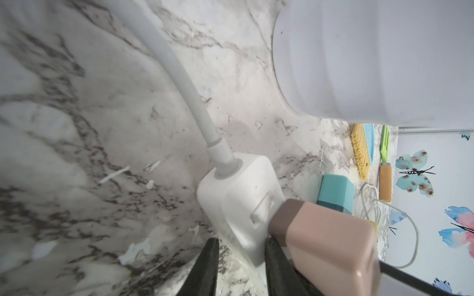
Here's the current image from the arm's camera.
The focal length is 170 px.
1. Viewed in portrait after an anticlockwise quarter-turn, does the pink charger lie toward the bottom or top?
top
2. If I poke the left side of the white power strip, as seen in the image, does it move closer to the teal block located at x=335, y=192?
yes
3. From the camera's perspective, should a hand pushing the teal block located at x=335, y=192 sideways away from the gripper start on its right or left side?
left
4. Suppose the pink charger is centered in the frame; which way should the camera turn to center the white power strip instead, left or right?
left
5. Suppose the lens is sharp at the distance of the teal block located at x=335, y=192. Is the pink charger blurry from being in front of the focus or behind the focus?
in front of the focus
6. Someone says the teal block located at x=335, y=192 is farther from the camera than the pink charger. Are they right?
yes
